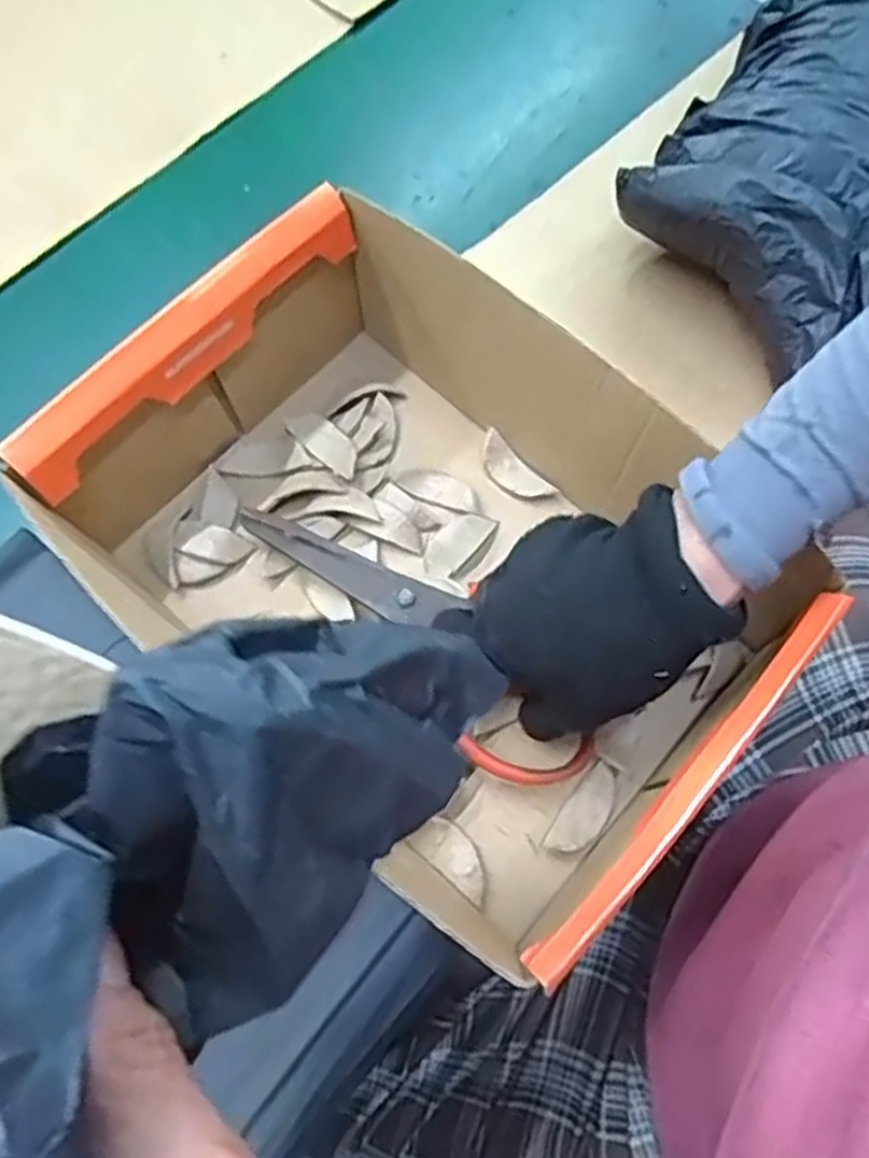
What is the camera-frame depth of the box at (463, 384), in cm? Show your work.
Opposite edges: (168, 302), (699, 812)
Physical span across the line of sight ≈ 35.1 cm
Span in the image = √((699 − 168)² + (812 − 302)²) = 736 px
Focal length ≈ 850 px
Depth = focal length × physical span ÷ span in the image = 850 × 35.1 ÷ 736 = 40.5 cm
